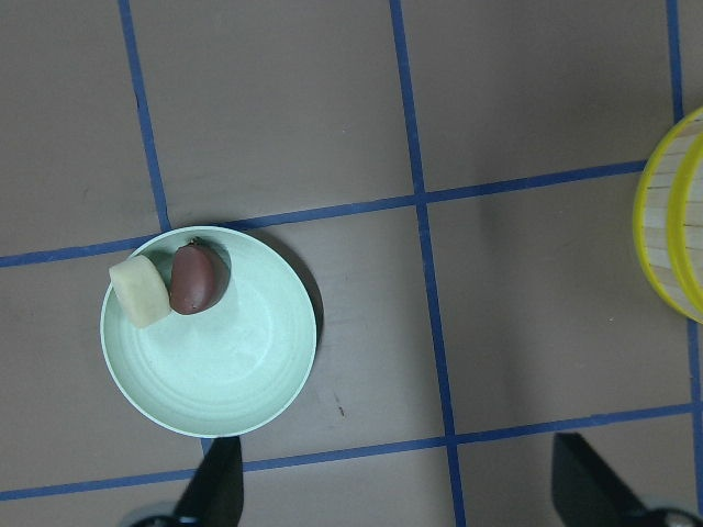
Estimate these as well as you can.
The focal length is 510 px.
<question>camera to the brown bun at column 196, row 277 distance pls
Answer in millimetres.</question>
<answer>about 450 millimetres</answer>
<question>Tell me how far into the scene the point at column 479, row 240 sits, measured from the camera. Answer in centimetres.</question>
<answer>about 48.2 centimetres</answer>
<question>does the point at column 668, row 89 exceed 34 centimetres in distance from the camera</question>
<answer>yes</answer>
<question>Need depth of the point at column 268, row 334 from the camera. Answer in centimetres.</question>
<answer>about 49.5 centimetres</answer>
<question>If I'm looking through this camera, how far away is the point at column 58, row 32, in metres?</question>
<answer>about 0.468 metres</answer>
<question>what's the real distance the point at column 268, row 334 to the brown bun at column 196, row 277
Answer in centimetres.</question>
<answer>about 9.1 centimetres</answer>
